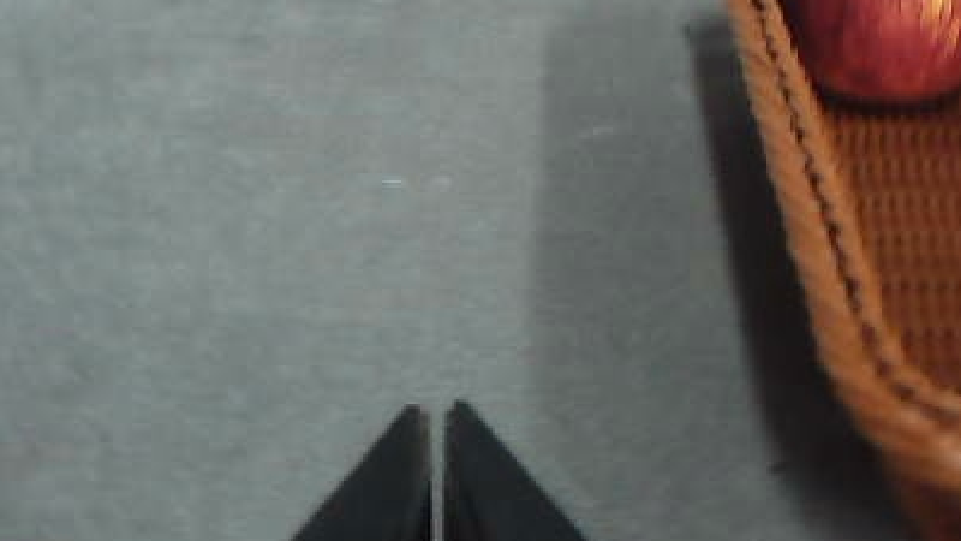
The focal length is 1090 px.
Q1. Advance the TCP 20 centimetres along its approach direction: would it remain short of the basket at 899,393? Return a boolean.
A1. false

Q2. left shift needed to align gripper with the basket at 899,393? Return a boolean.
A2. false

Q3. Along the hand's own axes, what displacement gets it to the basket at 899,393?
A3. right 8.6 centimetres; down 4.1 centimetres; forward 7.5 centimetres

